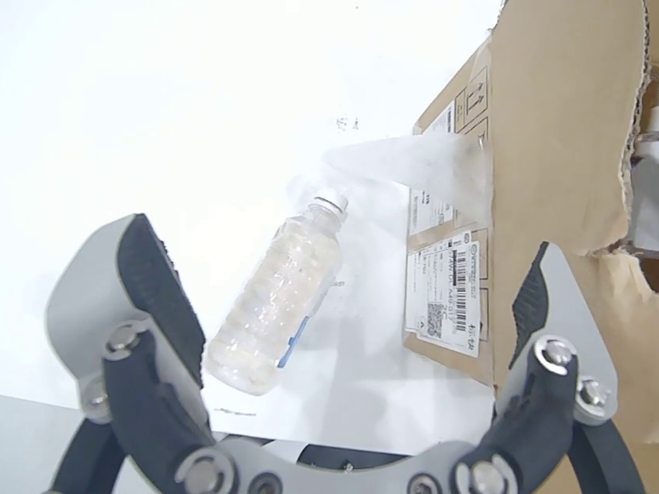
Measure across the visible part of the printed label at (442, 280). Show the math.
Real size ≈ 8.0 cm
Edge pixels: (442, 240), (442, 346)
Apparent size = 346 − 240 = 106 px
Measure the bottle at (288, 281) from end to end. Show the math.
Real size ≈ 18.5 cm
Edge pixels: (229, 384), (339, 194)
Apparent size = √((339 − 229)² + (384 − 194)²) = 220 px
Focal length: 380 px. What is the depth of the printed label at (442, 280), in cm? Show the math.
Depth = focal length × real size / apparent size = 380 × 8.0 / 106 = 28.7 cm
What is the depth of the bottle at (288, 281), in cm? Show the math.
Depth = focal length × real size / apparent size = 380 × 18.5 / 220 = 32.0 cm
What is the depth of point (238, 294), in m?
0.35
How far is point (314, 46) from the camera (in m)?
0.40
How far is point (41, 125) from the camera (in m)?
0.33
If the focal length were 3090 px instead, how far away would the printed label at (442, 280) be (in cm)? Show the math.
Depth = focal length × real size / apparent size = 3090 × 8.0 / 106 = 233.2 cm
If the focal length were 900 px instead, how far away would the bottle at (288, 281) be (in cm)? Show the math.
Depth = focal length × real size / apparent size = 900 × 18.5 / 220 = 75.7 cm
